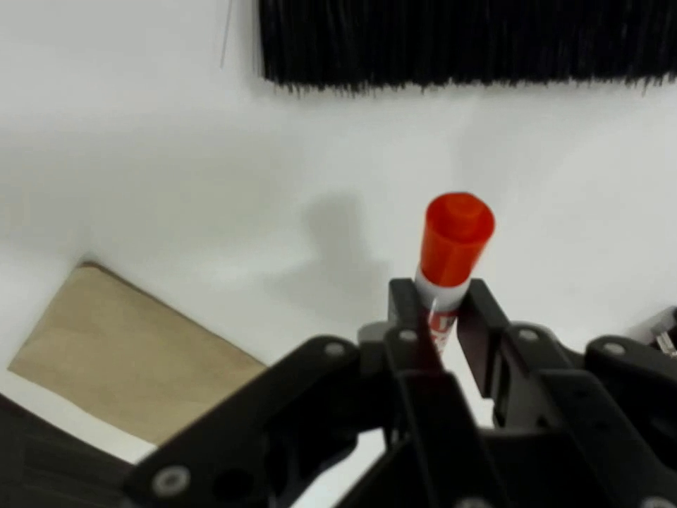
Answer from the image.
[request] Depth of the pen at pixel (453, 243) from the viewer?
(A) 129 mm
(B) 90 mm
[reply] A
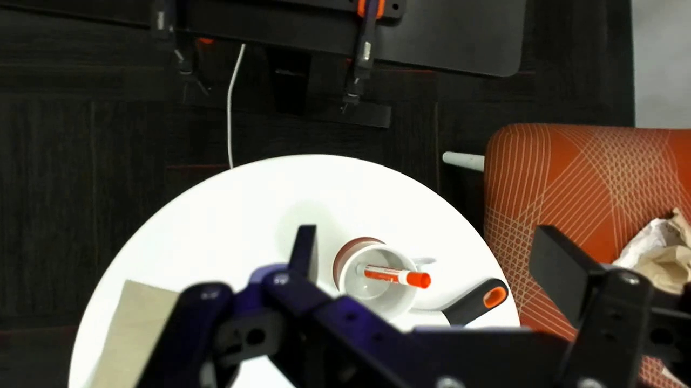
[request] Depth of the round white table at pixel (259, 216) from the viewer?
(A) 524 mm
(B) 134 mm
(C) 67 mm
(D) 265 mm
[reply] A
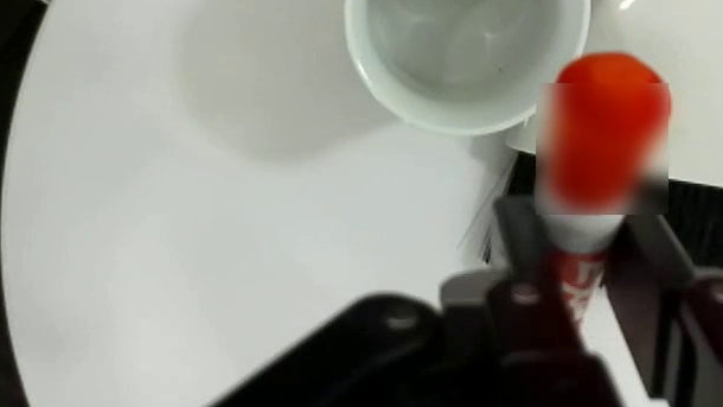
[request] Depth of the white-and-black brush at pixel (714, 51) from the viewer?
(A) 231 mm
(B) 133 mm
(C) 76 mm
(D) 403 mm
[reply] D
